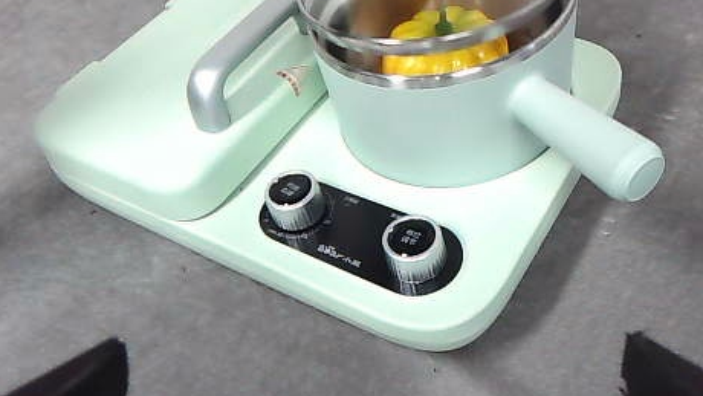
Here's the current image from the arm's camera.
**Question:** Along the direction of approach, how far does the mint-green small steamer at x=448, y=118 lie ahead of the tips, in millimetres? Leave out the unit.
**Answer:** 260

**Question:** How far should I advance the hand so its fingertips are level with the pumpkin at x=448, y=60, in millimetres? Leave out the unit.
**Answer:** 257

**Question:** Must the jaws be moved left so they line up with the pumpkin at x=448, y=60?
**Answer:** No

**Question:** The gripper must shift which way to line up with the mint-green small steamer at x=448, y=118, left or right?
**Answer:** right

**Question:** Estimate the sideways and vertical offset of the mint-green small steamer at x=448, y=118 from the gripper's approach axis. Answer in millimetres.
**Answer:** 40 right / 25 down

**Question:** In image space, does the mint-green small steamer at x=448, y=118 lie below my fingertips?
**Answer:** No

